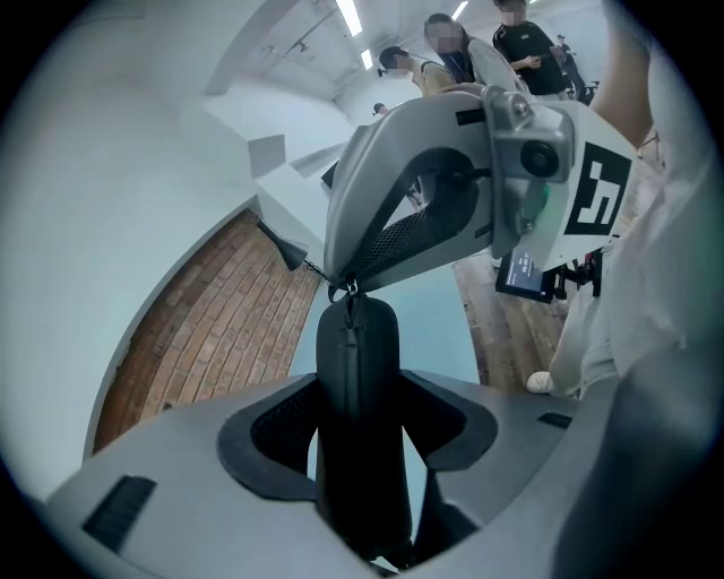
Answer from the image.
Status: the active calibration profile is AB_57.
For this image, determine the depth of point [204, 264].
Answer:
63.8 cm.
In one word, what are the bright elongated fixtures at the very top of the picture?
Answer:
Lights
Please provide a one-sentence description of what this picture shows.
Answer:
A fisheye view shows grey gripper devices handling a long black object in a white-walled room, with several people in the background.
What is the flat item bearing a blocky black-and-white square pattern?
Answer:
A printed visual marker
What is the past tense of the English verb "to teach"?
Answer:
The past tense of "to teach" is "taught".
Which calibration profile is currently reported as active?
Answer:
The active calibration profile is AB_57.
